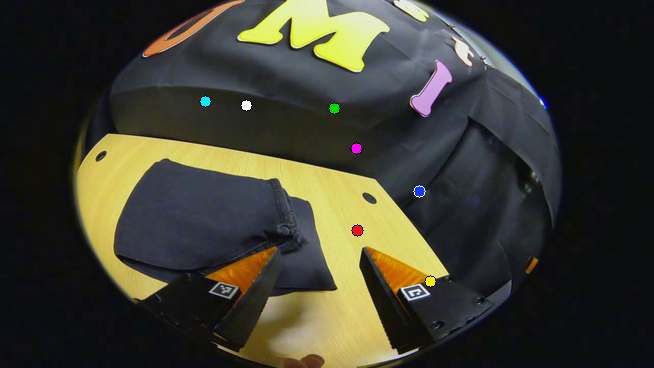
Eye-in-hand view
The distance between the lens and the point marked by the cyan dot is 10 inches.
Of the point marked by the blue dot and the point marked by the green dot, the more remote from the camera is the point marked by the blue dot.
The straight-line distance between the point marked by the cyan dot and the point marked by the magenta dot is 19 inches.
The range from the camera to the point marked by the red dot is 13 inches.
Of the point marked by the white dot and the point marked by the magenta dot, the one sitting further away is the point marked by the magenta dot.
